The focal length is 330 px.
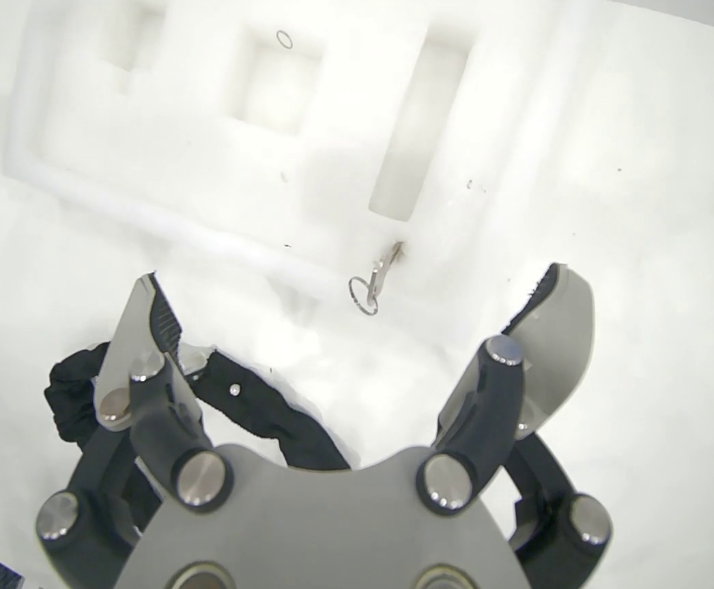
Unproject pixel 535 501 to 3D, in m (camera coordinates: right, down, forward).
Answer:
(0.044, 0.051, 0.085)

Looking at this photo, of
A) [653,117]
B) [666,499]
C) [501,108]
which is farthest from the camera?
[666,499]

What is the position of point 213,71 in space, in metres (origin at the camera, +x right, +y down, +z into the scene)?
(-0.084, -0.129, 0.168)

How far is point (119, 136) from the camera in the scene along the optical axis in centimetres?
18.0

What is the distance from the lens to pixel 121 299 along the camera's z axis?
0.236 m

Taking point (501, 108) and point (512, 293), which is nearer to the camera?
point (501, 108)

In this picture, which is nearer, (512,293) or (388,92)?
(388,92)

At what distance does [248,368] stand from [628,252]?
252 millimetres

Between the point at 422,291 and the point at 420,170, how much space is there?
6.4 cm

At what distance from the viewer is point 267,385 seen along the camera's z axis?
227 mm

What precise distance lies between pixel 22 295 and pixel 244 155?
239 mm

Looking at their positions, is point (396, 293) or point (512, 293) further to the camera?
point (512, 293)

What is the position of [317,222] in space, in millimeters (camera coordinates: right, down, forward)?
(-24, -39, 177)

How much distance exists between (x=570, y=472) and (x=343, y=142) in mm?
257

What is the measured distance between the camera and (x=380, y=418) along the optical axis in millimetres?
235

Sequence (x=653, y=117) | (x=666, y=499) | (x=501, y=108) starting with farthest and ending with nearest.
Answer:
(x=666, y=499)
(x=653, y=117)
(x=501, y=108)

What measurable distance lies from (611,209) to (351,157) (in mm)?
158

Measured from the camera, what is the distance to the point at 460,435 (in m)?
0.073

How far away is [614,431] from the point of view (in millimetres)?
219

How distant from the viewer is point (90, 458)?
3.05 inches

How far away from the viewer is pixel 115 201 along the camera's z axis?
0.602 feet

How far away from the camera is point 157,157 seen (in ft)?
0.589

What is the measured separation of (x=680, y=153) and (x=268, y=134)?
24.1 cm
